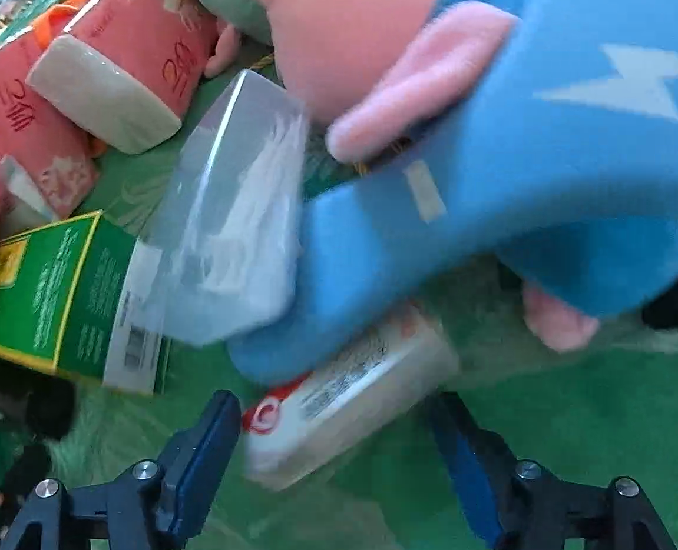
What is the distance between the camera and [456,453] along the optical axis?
0.08 metres

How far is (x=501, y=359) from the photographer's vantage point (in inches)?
4.50

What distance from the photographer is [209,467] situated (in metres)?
0.08

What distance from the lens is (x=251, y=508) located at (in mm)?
102

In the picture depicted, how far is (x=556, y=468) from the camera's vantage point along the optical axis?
0.09 meters

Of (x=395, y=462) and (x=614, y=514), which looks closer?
(x=614, y=514)

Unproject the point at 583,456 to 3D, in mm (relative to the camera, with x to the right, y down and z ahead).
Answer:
(86, 62, 93)

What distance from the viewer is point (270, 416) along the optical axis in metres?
0.10

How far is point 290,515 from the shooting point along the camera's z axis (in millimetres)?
100

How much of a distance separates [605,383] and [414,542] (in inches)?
3.50

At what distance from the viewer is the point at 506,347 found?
0.379ft

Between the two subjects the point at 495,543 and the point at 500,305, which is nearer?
the point at 495,543

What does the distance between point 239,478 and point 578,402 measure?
0.403ft

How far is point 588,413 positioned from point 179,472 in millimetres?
130

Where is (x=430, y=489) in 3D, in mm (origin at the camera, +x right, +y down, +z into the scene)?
(31, 71, 102)

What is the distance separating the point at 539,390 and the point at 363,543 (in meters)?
0.08

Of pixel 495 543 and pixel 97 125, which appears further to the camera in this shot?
pixel 97 125
